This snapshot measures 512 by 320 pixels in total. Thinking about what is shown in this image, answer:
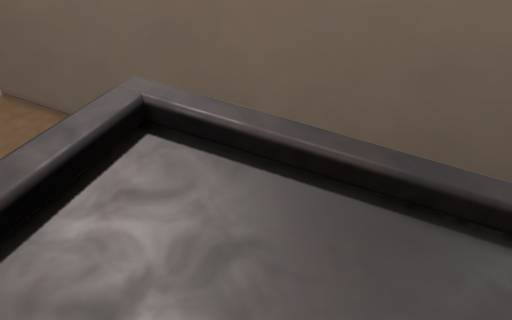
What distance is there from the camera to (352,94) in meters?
1.26

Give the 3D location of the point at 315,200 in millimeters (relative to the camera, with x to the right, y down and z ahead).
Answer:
(48, 33, 323)

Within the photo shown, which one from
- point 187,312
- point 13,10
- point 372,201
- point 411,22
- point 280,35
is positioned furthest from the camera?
point 13,10

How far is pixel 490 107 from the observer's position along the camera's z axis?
1145 millimetres

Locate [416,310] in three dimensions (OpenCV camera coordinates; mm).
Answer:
(101, 95, 251)

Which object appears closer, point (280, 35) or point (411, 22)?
point (411, 22)

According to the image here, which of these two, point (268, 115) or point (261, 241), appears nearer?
point (261, 241)

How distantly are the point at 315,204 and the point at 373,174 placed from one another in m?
0.05

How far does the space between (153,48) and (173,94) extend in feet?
3.75

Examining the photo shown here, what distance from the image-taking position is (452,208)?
0.32 m

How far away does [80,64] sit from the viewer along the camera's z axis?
1582 millimetres

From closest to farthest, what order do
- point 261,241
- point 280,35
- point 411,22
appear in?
point 261,241 → point 411,22 → point 280,35

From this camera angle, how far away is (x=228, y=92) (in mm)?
1418

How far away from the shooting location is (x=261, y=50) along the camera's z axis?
129.0 cm

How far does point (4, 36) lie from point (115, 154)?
1671 millimetres

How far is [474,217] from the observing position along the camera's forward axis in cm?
31.4

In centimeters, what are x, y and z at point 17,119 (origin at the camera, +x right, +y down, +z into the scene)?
(-101.9, -17.3, 169.5)

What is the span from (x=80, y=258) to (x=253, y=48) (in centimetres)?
113.2

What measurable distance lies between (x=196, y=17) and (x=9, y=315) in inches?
48.10

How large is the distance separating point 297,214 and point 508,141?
1.13 metres

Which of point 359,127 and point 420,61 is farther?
point 359,127

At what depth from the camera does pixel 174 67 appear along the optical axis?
56.65 inches

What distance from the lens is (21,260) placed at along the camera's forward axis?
246 mm
